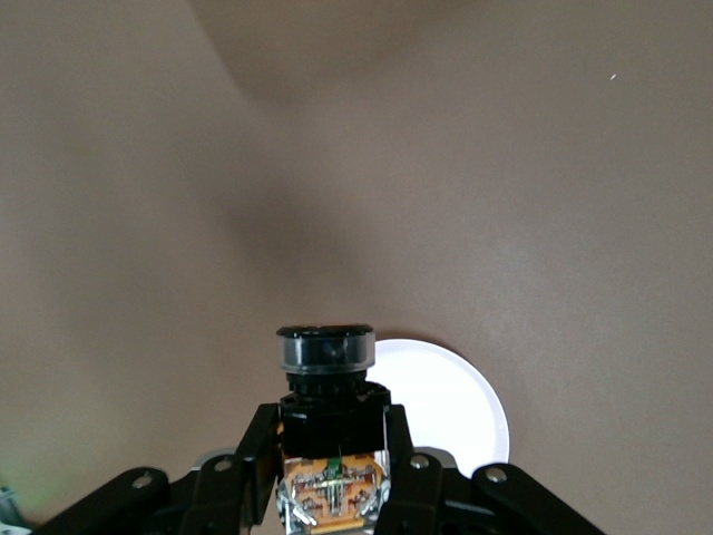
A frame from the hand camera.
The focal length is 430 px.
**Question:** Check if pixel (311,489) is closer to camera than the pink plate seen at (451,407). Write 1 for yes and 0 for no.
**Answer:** 1

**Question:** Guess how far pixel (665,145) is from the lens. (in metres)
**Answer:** It's 0.355 metres away.

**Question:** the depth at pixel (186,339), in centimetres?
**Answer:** That's 41.1 centimetres.

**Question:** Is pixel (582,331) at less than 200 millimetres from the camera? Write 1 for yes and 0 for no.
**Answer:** 0

